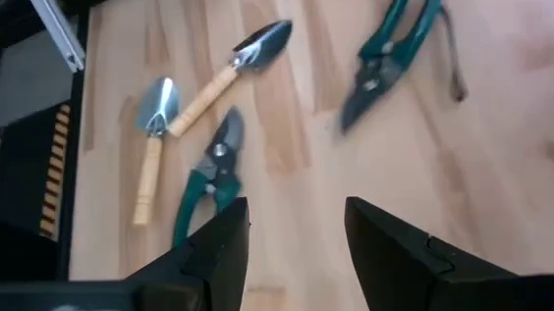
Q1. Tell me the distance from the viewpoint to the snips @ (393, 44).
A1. ~11.1in

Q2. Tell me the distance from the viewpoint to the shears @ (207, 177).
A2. ~11.6in

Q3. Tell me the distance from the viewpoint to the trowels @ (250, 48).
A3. ~13.2in

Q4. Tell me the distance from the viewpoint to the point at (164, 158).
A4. ~13.2in

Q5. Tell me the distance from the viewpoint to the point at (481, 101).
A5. ~10.1in

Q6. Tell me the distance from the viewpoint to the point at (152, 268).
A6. ~2.4in

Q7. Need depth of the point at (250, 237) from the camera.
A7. ~11.0in

